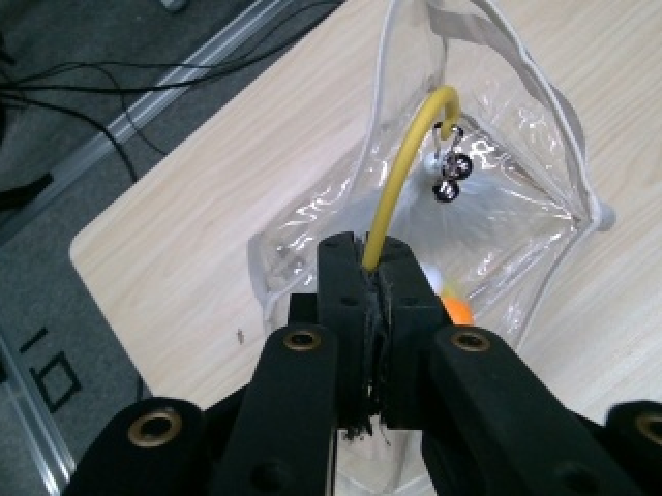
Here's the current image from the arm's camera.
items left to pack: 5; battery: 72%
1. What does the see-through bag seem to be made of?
Clear, flexible plastic
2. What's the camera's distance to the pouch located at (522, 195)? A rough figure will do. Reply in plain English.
The depth of the pouch located at (522, 195) is 435 millimeters.
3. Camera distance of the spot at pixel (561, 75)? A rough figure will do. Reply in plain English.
The spot at pixel (561, 75) lies at roughly 453 millimeters from the camera.
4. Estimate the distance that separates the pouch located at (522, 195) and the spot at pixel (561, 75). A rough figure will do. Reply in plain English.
The distance from the pouch located at (522, 195) to the spot at pixel (561, 75) is 132 millimeters.
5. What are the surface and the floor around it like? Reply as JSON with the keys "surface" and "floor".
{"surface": "light wood-grain tabletop", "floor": "dark grey, with black cables"}
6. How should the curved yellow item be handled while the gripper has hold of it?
Keep a steady grip and lift slowly
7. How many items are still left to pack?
There are 5 items left to pack.
